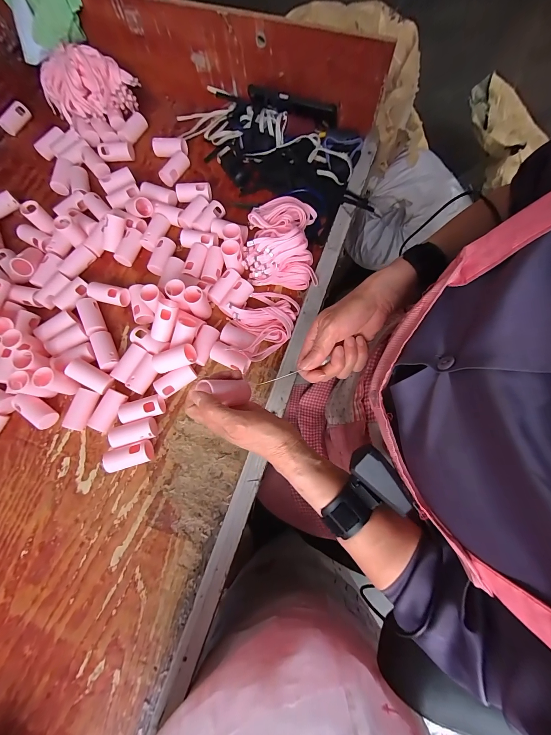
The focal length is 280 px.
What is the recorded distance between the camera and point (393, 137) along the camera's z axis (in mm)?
586

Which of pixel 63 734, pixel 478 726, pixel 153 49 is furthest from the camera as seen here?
pixel 153 49

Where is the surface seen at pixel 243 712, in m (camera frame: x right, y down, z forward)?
(-0.028, 0.299, 0.246)

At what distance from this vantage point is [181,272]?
48.7cm

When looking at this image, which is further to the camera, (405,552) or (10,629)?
(10,629)

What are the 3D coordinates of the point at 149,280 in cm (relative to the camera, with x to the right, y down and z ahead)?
(-23.0, -15.8, 51.9)

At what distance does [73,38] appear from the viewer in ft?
1.853

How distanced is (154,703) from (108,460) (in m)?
0.296

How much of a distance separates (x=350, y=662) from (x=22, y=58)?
47.58 inches

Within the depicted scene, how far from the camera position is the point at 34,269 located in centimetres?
49.2

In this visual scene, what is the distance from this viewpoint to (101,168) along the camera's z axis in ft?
1.844

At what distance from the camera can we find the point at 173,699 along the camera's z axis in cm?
32.8

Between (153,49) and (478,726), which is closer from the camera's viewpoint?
(478,726)

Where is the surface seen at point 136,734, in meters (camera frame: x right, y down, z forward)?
(-0.166, 0.438, 0.339)

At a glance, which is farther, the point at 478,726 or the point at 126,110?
the point at 126,110

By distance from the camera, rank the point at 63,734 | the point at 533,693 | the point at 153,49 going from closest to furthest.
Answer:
the point at 533,693, the point at 63,734, the point at 153,49

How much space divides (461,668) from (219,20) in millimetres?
901

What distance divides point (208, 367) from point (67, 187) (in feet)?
1.577

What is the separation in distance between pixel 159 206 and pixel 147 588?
614 mm

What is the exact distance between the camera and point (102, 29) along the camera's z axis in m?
0.547

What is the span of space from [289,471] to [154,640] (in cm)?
31.7

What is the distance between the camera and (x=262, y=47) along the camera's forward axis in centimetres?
50.5

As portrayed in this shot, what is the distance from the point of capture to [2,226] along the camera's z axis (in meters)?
0.558
